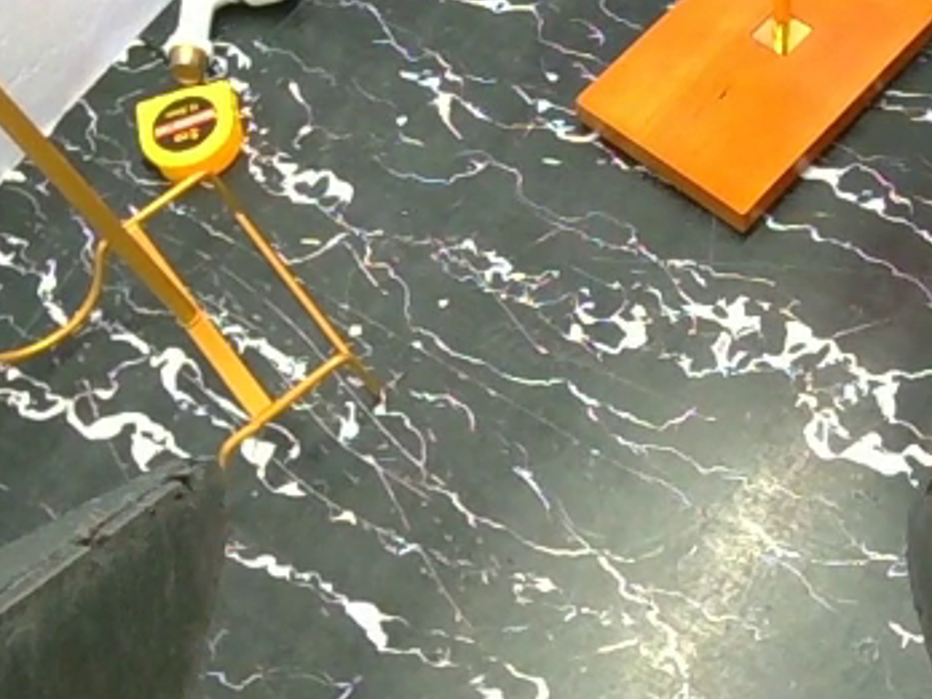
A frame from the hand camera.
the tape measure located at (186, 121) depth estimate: 67 centimetres
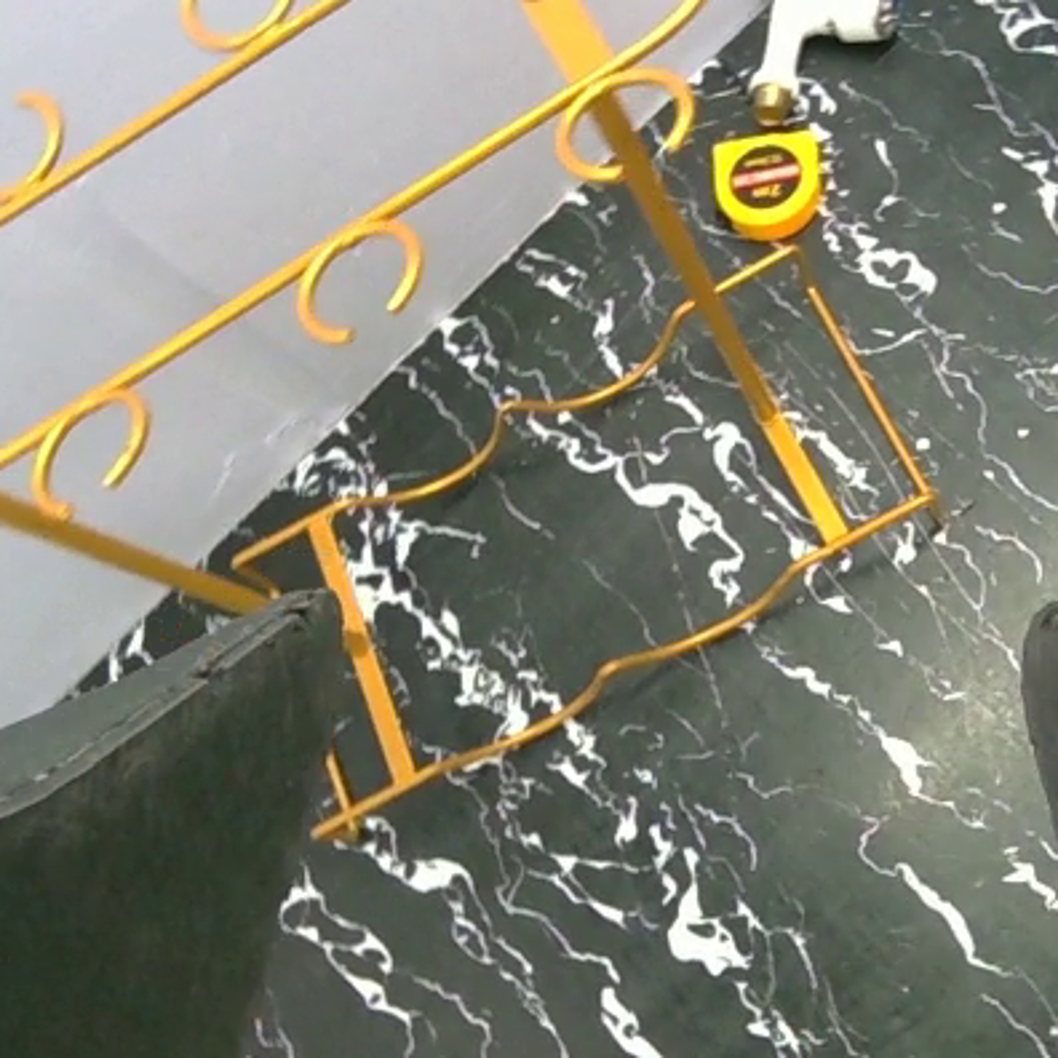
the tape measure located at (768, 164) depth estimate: 63 centimetres
